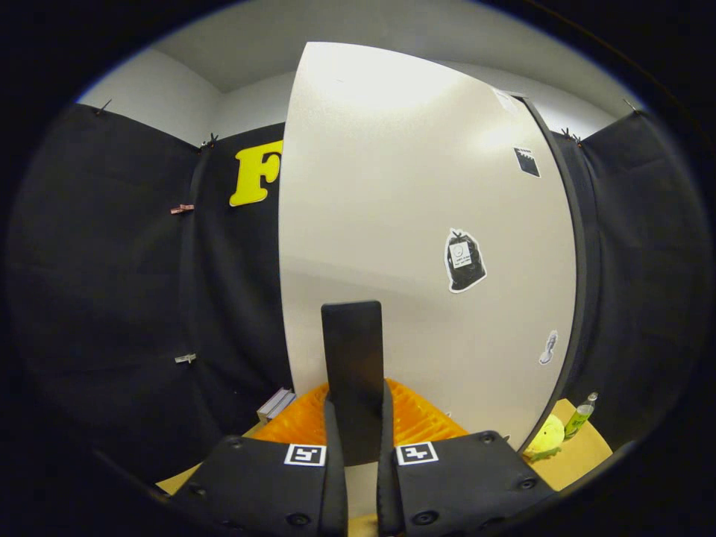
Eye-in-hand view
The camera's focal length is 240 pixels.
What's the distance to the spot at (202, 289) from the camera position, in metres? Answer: The spot at (202, 289) sits about 0.750 metres away.
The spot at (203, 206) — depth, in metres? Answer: 0.759 metres, roughly.
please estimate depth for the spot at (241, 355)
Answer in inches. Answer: The spot at (241, 355) sits about 29.3 inches away.
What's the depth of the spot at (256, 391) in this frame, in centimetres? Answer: 74.2 centimetres from the camera.
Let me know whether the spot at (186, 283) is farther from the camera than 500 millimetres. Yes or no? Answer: Yes.
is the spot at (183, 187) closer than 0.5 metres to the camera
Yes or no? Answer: No.
